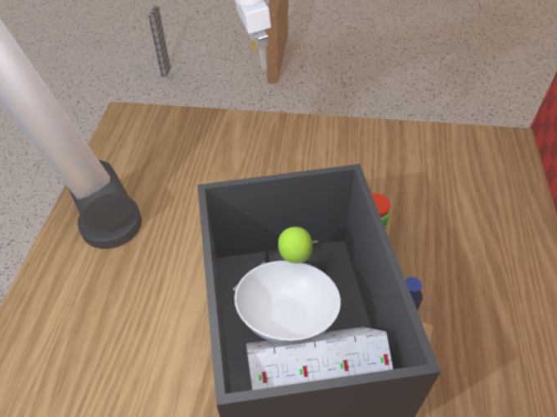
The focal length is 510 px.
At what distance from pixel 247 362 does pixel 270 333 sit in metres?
0.125

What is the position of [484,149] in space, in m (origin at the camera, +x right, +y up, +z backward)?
(0.505, 0.146, -1.289)

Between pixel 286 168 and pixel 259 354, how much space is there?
22.80 inches

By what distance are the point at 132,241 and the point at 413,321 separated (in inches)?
25.18

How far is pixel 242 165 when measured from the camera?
4.134 feet

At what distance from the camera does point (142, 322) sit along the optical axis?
0.981m

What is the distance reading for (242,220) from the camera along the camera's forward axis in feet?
3.267

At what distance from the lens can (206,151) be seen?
129.5cm

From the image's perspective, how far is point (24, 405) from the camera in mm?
876

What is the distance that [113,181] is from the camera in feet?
3.385

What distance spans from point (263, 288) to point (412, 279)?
260 mm

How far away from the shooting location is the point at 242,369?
3.009ft

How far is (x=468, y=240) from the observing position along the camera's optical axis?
3.633 ft

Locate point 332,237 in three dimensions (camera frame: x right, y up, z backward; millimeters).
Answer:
(114, -62, -1088)

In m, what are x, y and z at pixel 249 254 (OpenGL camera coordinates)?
(-0.063, -0.098, -1.082)

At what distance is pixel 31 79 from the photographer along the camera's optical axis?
31.17 inches

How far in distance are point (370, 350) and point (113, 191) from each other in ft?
1.888

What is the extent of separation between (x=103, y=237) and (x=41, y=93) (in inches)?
14.18
